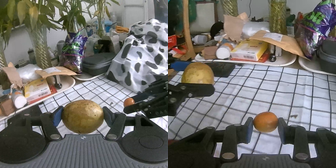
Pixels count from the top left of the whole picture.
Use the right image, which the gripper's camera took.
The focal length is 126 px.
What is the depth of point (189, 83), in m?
0.15
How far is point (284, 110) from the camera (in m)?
0.27
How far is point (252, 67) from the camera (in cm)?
40.4
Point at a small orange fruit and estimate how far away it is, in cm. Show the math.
Pixel: (265, 121)
Opposite edges: (265, 111), (265, 132)
Span in pixels = 132 − 111 = 21 px
Actual span ≈ 2.5 cm
Depth = focal length × actual span ÷ span in pixels = 126 × 2.5 ÷ 21 = 15.0 cm
